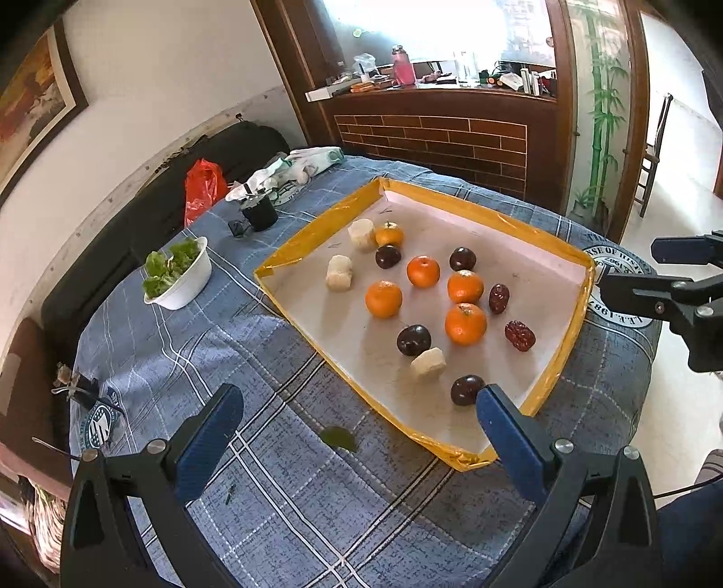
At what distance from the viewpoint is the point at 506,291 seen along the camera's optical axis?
239mm

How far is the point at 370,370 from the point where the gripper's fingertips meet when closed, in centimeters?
12.3

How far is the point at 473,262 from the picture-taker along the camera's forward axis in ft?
0.899

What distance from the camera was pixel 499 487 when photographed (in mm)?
152

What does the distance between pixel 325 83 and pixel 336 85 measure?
0.220 metres

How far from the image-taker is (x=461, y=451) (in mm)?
150

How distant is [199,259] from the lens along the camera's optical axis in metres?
0.377

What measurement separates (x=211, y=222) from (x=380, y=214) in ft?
1.389

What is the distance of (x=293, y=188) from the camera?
550 millimetres

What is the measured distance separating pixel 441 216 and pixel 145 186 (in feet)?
5.458

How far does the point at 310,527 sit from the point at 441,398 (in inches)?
6.13

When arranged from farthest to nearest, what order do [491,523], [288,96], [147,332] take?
[288,96] → [147,332] → [491,523]

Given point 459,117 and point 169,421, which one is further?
point 459,117

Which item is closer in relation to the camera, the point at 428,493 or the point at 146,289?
the point at 428,493

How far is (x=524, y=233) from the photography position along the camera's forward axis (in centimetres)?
25.5

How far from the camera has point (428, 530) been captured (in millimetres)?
144

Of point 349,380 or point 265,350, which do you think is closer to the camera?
point 349,380

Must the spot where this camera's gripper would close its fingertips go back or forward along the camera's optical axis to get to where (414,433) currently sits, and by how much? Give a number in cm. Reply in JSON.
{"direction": "forward", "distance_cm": 3.8}

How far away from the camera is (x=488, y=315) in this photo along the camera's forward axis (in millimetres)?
246

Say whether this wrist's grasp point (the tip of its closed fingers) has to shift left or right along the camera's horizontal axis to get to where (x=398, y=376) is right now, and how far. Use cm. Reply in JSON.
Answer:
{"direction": "right", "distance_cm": 3.4}

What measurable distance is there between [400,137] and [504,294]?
1.022 meters

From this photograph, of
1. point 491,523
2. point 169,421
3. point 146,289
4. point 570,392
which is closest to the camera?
point 491,523

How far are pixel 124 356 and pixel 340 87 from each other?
1.344 meters

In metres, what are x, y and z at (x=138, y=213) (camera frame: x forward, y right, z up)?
(1.075, -1.185, 0.489)

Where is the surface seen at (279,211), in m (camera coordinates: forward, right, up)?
(0.515, -0.162, 0.186)

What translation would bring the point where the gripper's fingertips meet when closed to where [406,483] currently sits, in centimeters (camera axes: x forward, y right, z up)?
(4.5, 3.4, -9.9)

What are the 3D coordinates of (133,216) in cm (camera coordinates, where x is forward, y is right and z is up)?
(106.5, -121.4, 47.0)
